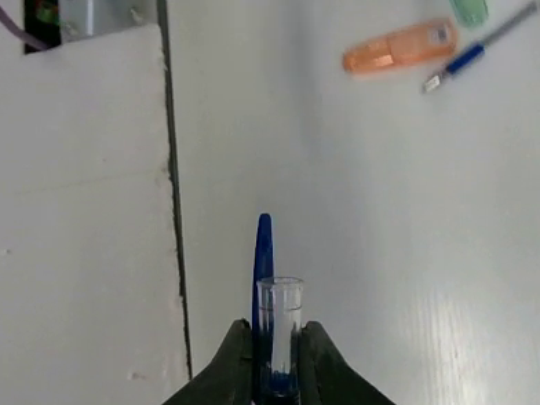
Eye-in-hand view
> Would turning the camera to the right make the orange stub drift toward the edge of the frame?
no
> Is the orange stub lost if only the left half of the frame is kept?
yes
